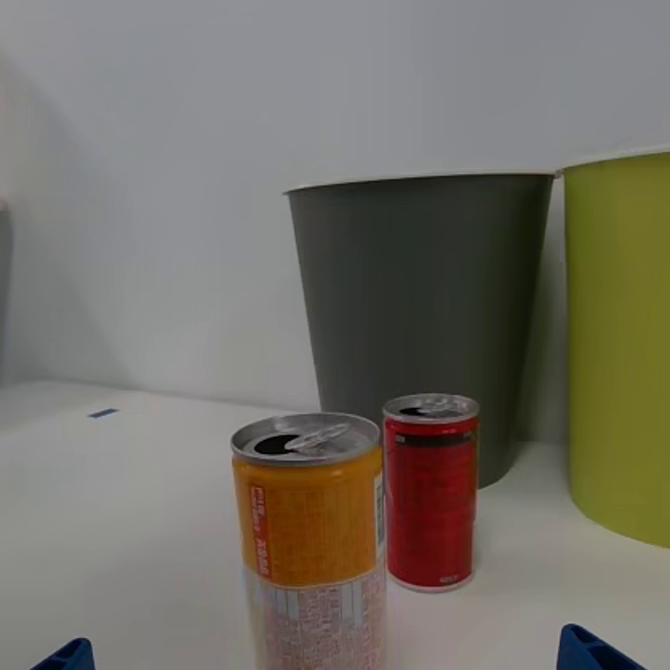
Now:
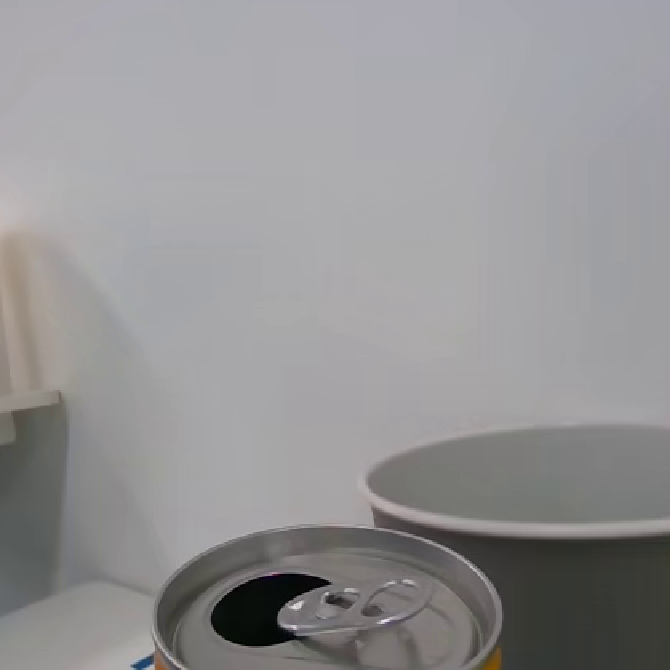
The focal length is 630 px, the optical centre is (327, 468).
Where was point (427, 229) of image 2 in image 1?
[335, 37]
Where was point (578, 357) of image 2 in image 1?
[437, 138]
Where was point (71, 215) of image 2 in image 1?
[15, 17]
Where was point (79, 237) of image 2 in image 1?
[24, 41]
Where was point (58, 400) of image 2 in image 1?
[2, 207]
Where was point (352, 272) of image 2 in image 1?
[276, 75]
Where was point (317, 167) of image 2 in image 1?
out of view
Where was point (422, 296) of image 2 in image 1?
[330, 94]
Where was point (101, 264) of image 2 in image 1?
[48, 69]
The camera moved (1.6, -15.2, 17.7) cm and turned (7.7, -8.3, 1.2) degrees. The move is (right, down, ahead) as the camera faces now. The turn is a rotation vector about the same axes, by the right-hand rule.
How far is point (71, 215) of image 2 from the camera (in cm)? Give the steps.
Match in image 1: (15, 17)
Lens distortion: small
With the camera's turn undone = (15, 17) rotated by (-7.7, 8.3, -1.2) degrees = (133, 159)
Disparity in x = 133 - 71 = 62 px
Pixels from centre = 133 - 327 = -194 px
Depth = (focal length * move right - pixels from centre * move ahead) / disparity = (630 * 1.6 - (-194) * 17.7) / 62 = (1008 - (-3433.8)) / 62 = 4441.8 / 62 = 71.6 cm
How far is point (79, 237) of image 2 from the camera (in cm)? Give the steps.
Match in image 1: (24, 41)
Lens distortion: small
With the camera's turn undone = (24, 41) rotated by (-7.7, 8.3, -1.2) degrees = (140, 178)
Disparity in x = 140 - 79 = 61 px
Pixels from centre = 140 - 327 = -187 px
Depth = (focal length * move right - pixels from centre * move ahead) / disparity = (630 * 1.6 - (-187) * 17.7) / 61 = (1008 - (-3309.9)) / 61 = 4317.9 / 61 = 70.8 cm
